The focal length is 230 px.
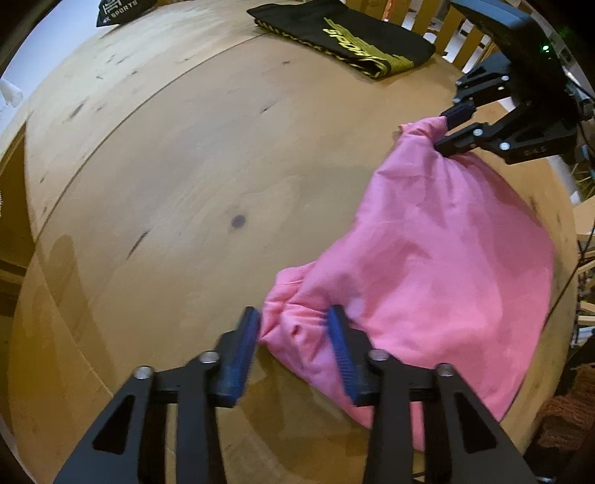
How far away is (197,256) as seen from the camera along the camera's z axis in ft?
0.650

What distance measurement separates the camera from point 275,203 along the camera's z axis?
0.215 m

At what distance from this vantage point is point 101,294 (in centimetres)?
17.8

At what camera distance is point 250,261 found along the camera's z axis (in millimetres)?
199

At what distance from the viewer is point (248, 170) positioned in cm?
22.5

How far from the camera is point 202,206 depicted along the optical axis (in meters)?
0.212

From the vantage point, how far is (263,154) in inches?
9.07

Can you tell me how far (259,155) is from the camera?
230mm
